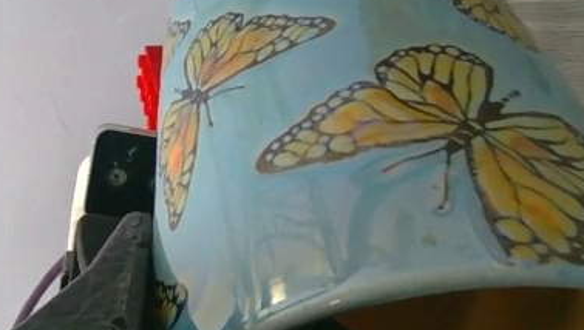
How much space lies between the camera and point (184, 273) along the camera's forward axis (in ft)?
0.312

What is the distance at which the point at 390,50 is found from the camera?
10.5cm

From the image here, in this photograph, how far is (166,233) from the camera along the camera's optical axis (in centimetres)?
10.6

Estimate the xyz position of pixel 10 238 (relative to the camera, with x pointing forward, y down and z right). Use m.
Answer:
(0.671, 0.077, -0.296)

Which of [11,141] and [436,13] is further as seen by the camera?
[11,141]

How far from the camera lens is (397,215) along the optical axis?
3.34 inches

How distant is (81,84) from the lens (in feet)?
2.168

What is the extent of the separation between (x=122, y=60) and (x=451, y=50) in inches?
23.81

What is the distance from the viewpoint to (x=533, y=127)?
0.097m

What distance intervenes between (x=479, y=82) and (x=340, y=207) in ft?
0.100

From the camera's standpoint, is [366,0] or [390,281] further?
[366,0]

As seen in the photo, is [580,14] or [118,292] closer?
[118,292]

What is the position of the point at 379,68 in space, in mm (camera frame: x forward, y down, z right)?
(102, -14, 13)

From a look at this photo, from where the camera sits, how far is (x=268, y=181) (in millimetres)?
94

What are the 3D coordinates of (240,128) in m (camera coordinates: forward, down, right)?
(0.103, -0.006, -0.008)

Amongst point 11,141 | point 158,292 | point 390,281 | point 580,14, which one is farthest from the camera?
point 11,141

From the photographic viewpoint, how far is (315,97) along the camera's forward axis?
0.331 feet

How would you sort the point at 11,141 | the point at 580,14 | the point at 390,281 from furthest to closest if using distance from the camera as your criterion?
the point at 11,141 → the point at 580,14 → the point at 390,281

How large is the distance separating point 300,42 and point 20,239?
25.28 inches

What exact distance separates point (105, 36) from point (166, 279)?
602mm

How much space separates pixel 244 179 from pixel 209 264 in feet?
0.043

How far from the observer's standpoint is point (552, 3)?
318mm
